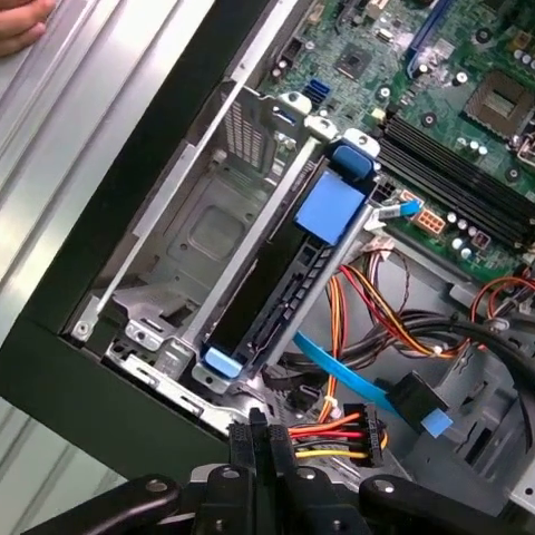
[request] Could you tell me the width of the metal drive cage, in centimeters? Leave out the unit.
[reply] 8.5
[request] Please, the length of the metal drive cage, in centimeters? Leave out the unit.
[reply] 13.7
[request] How far back from the lens is the flat blue-railed hard disk, in centimeters? Leave out the unit.
[reply] 19.9
